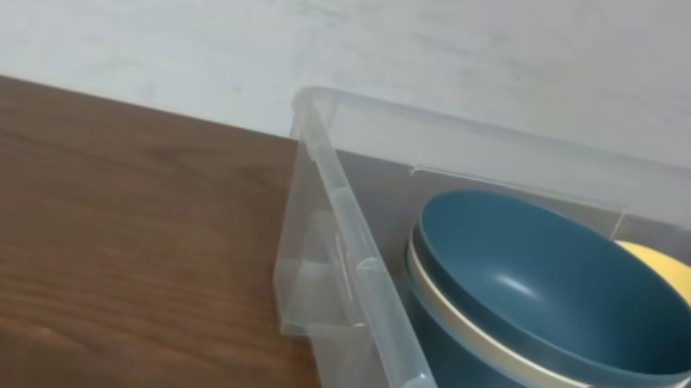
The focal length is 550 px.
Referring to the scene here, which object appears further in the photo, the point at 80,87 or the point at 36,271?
the point at 80,87

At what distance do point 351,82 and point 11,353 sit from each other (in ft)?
1.40

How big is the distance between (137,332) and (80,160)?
0.20 metres

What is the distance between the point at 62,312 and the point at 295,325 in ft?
0.47

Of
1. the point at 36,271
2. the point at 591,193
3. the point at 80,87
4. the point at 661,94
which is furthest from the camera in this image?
the point at 661,94

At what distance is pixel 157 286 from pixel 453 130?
0.740 ft

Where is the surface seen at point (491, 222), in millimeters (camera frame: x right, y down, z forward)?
(95, 19, 376)

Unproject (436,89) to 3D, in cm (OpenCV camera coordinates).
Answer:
(9.6, -11.2, 61.5)

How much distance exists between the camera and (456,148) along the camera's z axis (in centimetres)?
39.7

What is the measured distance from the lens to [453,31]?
0.59 meters

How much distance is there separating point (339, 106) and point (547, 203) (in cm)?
18.6

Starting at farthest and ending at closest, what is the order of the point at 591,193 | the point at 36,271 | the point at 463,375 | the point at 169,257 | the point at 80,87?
the point at 80,87 → the point at 591,193 → the point at 169,257 → the point at 36,271 → the point at 463,375

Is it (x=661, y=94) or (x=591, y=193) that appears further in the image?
(x=661, y=94)

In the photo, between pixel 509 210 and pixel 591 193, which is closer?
pixel 509 210

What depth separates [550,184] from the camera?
1.411ft

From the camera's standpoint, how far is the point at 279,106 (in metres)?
0.60

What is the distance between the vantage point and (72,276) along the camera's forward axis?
331 mm

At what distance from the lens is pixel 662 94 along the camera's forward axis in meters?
0.65

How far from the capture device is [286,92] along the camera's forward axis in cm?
59.6

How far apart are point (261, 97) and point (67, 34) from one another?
0.20 m

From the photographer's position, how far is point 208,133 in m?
0.57

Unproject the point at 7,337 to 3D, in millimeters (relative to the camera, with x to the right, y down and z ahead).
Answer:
(-181, 77, 275)

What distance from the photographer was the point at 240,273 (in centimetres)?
39.0
